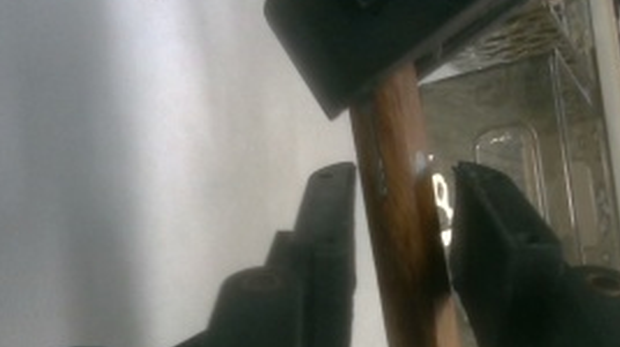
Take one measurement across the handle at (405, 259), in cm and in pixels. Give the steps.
Physical span: about 1.1 cm
Edge pixels: (374, 265), (441, 254)
Span in the image = sqrt((441 - 374)^2 + (265 - 254)^2) = 68 px
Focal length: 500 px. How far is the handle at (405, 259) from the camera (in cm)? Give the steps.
Depth = focal length * physical span / span in the image = 500 * 1.1 / 68 = 8.1 cm
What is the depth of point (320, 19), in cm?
6.4
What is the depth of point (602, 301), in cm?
6.5
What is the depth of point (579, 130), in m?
0.471
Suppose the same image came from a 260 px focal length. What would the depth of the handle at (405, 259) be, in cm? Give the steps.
Depth = focal length * physical span / span in the image = 260 * 1.1 / 68 = 4.2 cm
